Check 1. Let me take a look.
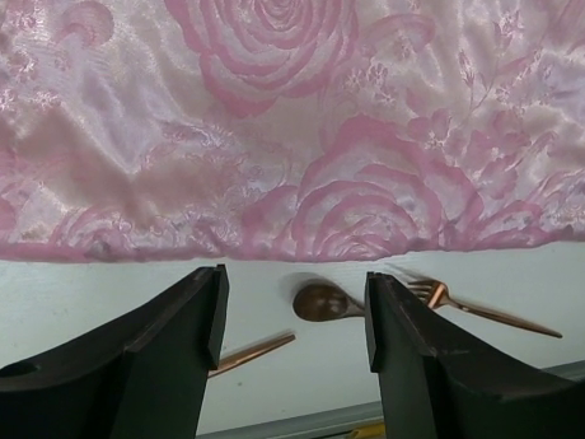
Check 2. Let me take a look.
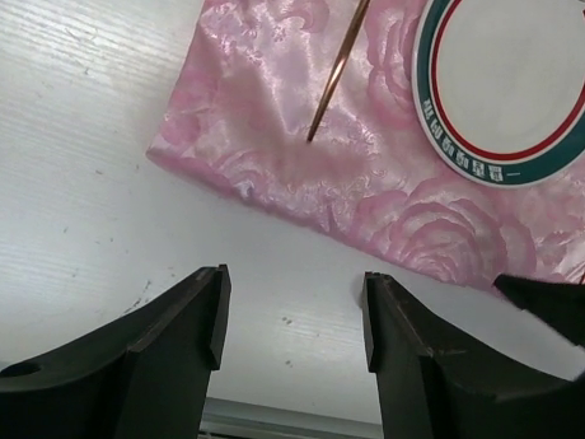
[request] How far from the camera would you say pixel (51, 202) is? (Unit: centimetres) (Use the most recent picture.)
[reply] Around 36.1 centimeters
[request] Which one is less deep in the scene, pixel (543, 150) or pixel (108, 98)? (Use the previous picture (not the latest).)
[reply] Pixel (108, 98)
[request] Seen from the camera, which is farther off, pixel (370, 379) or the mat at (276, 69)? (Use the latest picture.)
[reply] Pixel (370, 379)
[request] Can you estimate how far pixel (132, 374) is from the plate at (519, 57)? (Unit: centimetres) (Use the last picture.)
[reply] Around 42.4 centimeters
